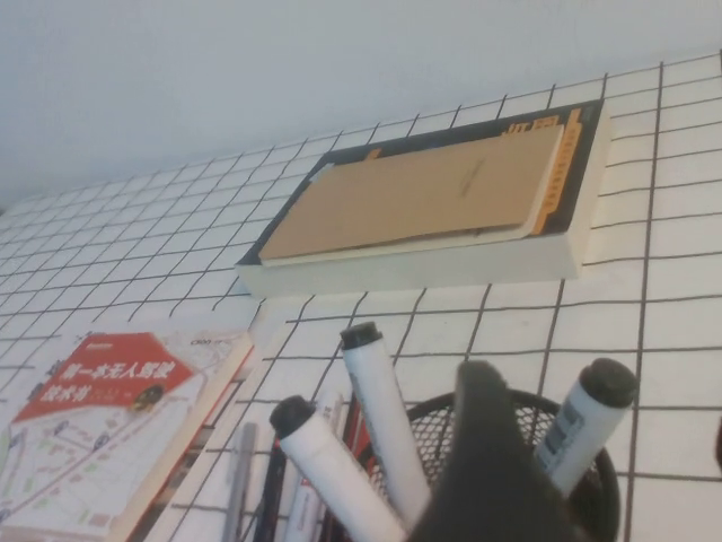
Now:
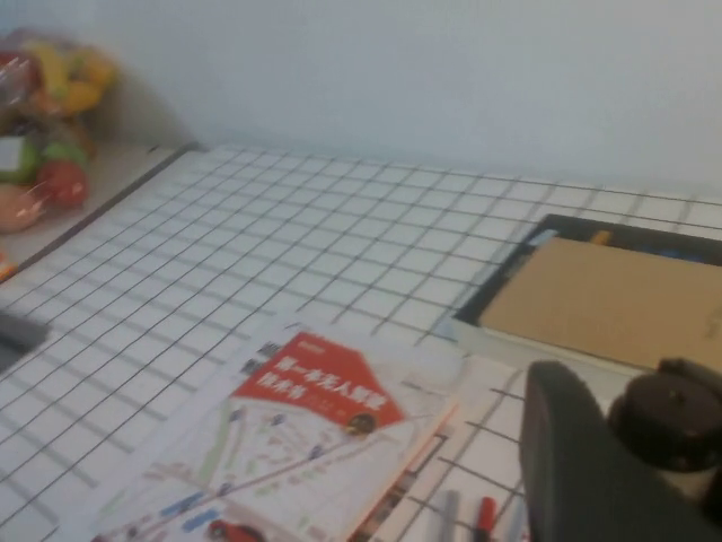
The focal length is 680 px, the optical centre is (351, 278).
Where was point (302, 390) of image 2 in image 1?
[87, 389]
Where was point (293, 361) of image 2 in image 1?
[78, 367]
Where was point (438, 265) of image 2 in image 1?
[234, 235]
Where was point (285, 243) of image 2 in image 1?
[81, 266]
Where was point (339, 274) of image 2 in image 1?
[135, 276]
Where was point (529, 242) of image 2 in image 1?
[308, 180]
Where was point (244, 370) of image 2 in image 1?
[30, 396]
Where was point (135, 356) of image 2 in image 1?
out of view
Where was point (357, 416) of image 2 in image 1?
[144, 391]
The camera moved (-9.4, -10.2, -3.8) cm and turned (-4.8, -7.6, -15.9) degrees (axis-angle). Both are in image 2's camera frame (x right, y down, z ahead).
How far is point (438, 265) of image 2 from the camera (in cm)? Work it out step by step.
Match in image 1: (234, 235)
Lens distortion: small
With the camera's turn undone = (234, 235) rotated by (4.8, 7.6, 15.9) degrees = (348, 161)
Disparity in y = 161 - 265 = -104 px
Pixels from centre = 161 - 278 = -117 px
Depth = (focal length * move down - pixels from centre * move ahead) / disparity = (680 * (-10.2) - (-117) * (-3.8)) / (-104) = (-6936 - 444.6) / (-104) = -7380.6 / (-104) = 71.0 cm
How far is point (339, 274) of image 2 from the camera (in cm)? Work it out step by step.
Match in image 1: (135, 276)
Lens distortion: small
With the camera's turn undone = (135, 276) rotated by (4.8, 7.6, 15.9) degrees = (245, 175)
Disparity in y = 175 - 274 = -99 px
Pixels from centre = 175 - 278 = -103 px
Depth = (focal length * move down - pixels from centre * move ahead) / disparity = (680 * (-10.2) - (-103) * (-3.8)) / (-99) = (-6936 - 391.4) / (-99) = -7327.4 / (-99) = 74.0 cm
